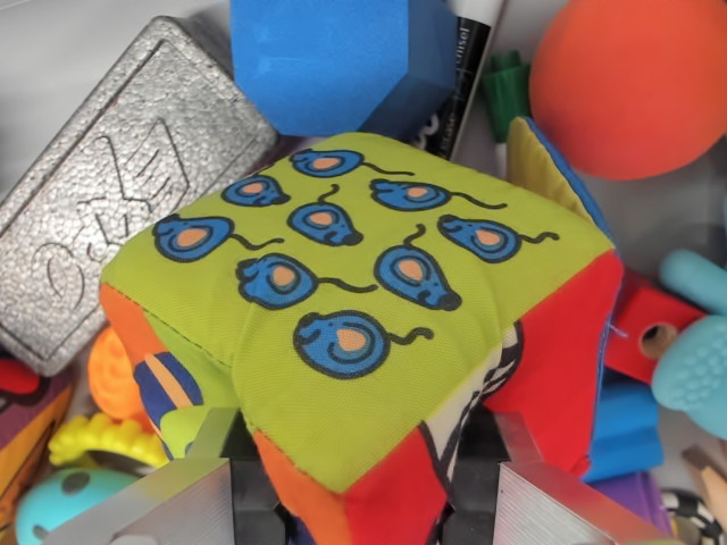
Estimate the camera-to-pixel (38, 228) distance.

19 cm

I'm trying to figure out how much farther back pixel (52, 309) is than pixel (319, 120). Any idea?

5 cm

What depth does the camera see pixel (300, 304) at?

9 cm

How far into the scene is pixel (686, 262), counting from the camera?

20 cm

